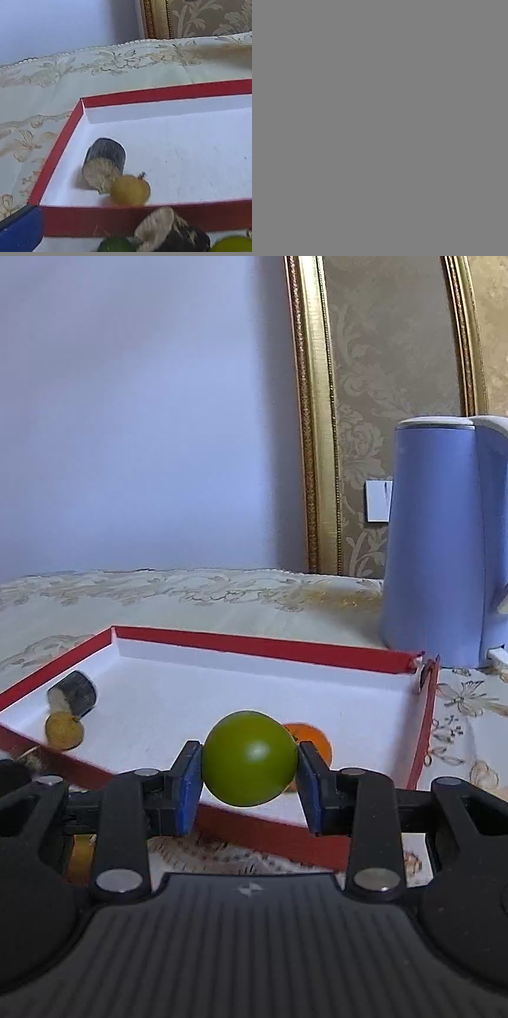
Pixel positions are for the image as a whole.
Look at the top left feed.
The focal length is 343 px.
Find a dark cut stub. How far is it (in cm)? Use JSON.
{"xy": [104, 163], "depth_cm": 28.1}
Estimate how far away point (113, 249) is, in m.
0.203
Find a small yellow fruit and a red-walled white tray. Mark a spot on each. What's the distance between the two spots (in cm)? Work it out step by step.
Small yellow fruit: pixel (129, 189), depth ≈ 25.4 cm
Red-walled white tray: pixel (226, 214), depth ≈ 22.2 cm
Gap in the image plane ≈ 6.9 cm
Depth gap = 25.4 − 22.2 = 3.2 cm
Total distance = √(gap in the image plane² + depth gap²) = √(6.9² + 3.2²) = 7.6 cm
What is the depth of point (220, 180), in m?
0.287
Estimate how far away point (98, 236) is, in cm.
24.2
